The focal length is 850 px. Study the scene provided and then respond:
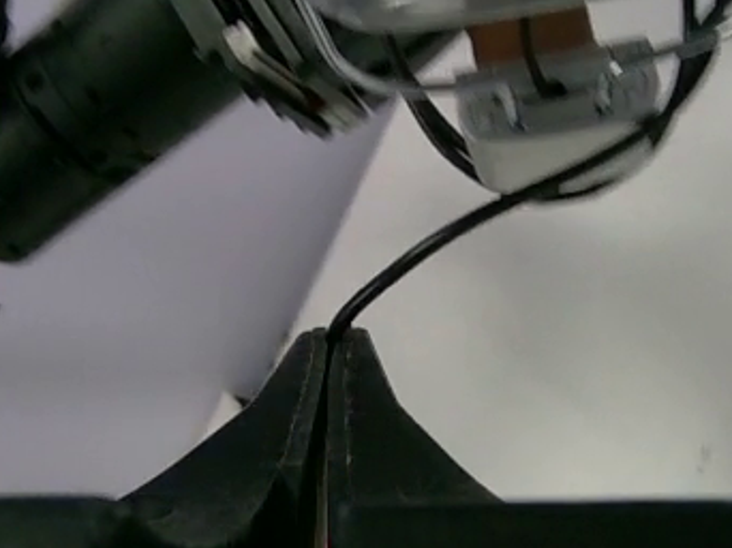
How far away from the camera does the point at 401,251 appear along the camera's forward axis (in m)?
0.597

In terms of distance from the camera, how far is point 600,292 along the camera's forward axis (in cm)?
39.5

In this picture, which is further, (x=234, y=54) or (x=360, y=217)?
(x=360, y=217)

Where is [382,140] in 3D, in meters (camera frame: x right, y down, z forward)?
(0.013, -0.113, 0.708)

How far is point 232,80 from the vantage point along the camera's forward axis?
258 mm

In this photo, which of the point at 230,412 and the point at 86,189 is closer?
the point at 86,189

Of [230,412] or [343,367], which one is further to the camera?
[230,412]

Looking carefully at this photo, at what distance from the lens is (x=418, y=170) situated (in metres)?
0.620

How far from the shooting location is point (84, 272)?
0.722m

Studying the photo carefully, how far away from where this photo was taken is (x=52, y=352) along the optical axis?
73.4 cm

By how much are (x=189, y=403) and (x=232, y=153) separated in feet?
0.772

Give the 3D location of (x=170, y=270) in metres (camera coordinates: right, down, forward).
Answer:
(-0.172, -0.003, 0.744)

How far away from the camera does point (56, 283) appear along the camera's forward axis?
718mm

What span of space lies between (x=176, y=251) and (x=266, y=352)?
12.9 centimetres

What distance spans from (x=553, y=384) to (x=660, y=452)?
3.04 inches

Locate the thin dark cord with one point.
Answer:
(418, 253)

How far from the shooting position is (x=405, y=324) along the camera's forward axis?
55.3 cm

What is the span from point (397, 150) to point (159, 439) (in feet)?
1.148
